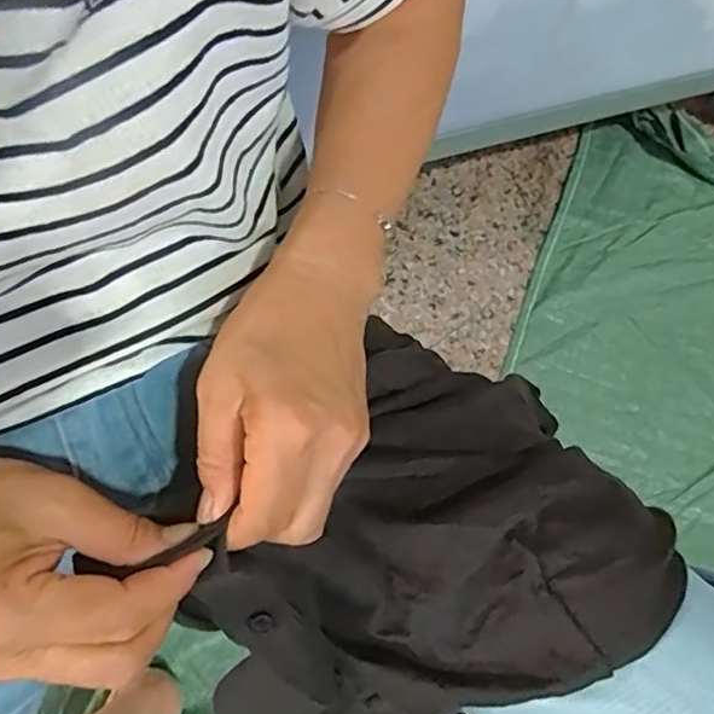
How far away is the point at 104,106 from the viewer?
228 mm

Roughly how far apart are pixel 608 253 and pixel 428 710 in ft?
2.279

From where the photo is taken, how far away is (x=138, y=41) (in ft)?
0.744

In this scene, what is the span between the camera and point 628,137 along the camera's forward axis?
933mm

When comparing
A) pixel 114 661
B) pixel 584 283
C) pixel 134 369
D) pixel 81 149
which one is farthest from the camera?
pixel 584 283

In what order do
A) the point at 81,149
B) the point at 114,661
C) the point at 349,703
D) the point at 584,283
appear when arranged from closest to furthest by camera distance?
the point at 81,149
the point at 114,661
the point at 349,703
the point at 584,283

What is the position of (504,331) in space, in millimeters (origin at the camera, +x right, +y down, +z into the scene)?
(186, -32, 843)

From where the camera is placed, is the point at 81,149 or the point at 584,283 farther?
the point at 584,283

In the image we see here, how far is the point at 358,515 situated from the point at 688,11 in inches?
24.58

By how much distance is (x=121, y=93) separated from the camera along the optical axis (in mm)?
230

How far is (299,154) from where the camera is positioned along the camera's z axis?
1.284ft

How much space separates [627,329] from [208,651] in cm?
61.2

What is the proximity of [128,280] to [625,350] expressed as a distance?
2.234 feet

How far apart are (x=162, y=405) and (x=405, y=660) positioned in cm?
17.5

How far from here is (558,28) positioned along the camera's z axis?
1.972ft

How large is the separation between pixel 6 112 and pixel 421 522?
0.242m

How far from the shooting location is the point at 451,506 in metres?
0.333

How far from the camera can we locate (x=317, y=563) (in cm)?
34.4

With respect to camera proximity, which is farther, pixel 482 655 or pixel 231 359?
pixel 482 655

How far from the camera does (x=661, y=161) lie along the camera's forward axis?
0.911 m

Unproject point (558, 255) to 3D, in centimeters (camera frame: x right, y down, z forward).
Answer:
(26.3, -13.2, 86.4)

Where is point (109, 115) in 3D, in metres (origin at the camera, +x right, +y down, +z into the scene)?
(-0.083, -0.081, 0.230)

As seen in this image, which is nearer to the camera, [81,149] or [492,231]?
[81,149]
